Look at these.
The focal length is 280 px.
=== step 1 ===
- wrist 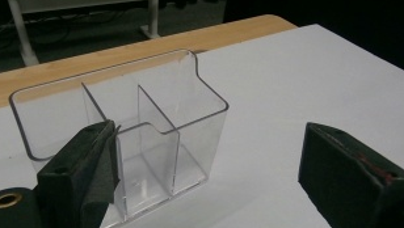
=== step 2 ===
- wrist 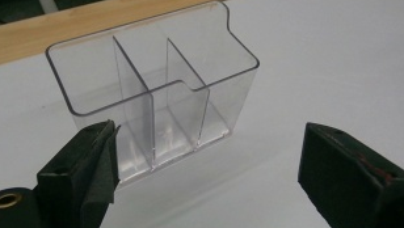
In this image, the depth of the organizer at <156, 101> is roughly 16 centimetres.
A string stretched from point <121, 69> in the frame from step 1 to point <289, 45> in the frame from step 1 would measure 35 centimetres.
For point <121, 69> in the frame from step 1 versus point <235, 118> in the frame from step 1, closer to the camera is point <121, 69> in the frame from step 1.
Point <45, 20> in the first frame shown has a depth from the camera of 182 centimetres.
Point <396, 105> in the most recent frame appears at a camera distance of 33 centimetres.
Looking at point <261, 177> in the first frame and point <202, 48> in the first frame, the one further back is point <202, 48> in the first frame.
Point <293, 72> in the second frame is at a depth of 34 centimetres.
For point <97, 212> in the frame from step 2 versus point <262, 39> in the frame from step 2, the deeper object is point <262, 39> in the frame from step 2.
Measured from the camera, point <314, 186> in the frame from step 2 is 9 centimetres away.
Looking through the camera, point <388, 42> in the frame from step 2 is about 39 centimetres away.
